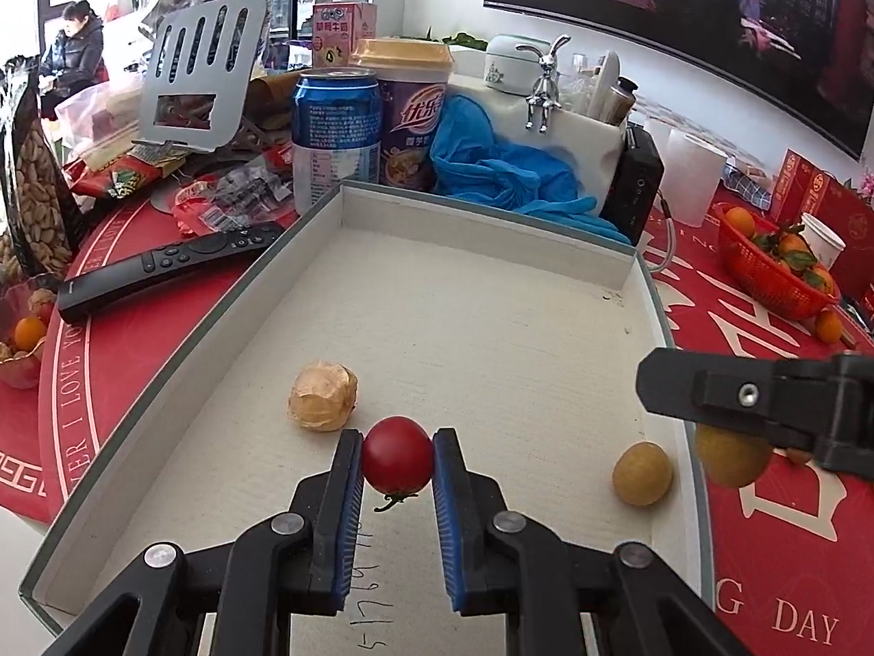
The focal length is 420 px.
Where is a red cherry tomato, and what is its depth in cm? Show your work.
Pixel: (396, 455)
Endpoints: (383, 419), (410, 495)
Span in the image = √((410 - 383)² + (495 - 419)²) = 81 px
Actual span ≈ 2.2 cm
Depth = focal length × actual span / span in the image = 420 × 2.2 / 81 = 11.4 cm
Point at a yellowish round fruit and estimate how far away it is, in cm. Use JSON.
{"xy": [639, 476], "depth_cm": 13.5}
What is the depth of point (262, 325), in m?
0.204
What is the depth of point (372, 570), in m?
0.125
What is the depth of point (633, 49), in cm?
124.5
